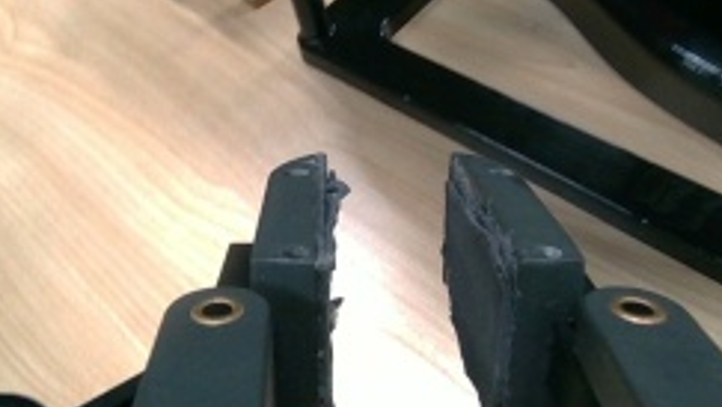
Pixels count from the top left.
What depth does the camera see point (625,179) at?
26.2 cm.
Could you estimate how far point (78,191) is from the camera?
33.1 cm.
How far back from the lens is point (358,242)?
28.3 cm.
From the camera, how far is point (714,1)?
15.9 cm.
Tell me if point (667,355) is beyond 2.8 cm from the camera.
Yes.
I need to know which is nearer the camera, point (548,123) or point (464,224).
Point (464,224).
How far is point (714,1) located from point (78,191)?
29.4 cm.
